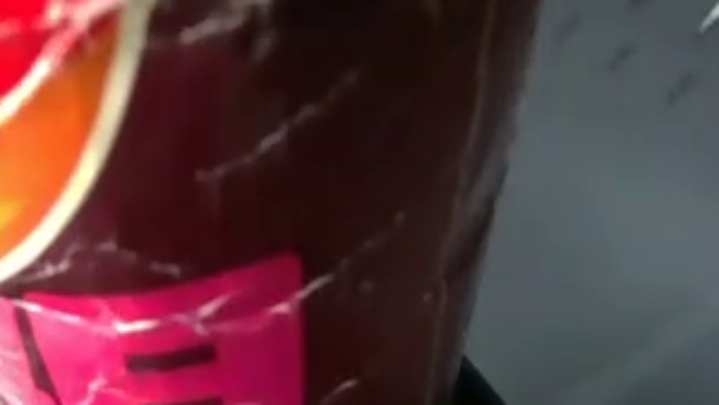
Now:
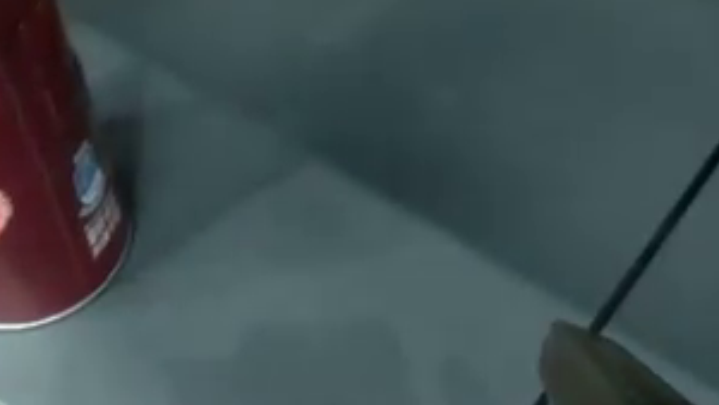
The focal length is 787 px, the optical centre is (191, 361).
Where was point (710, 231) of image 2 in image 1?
out of view
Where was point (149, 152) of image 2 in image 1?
out of view
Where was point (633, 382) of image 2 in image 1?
on the gripper
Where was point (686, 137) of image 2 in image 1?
out of view
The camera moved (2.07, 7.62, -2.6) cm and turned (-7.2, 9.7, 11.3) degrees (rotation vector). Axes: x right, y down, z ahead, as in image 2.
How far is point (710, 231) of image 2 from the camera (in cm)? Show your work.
Match in image 1: out of view, so can't triangulate
Depth ≈ 24.3 cm
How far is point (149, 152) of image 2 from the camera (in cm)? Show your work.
Match in image 1: out of view, so can't triangulate
Depth ≈ 26.9 cm
